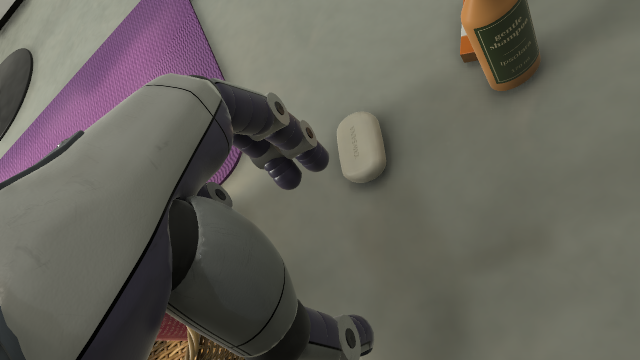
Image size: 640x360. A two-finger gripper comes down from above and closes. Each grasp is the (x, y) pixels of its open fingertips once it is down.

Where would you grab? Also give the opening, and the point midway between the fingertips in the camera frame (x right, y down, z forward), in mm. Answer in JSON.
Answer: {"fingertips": [[337, 159], [393, 140]], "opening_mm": 76, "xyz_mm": [54, -36, 515]}

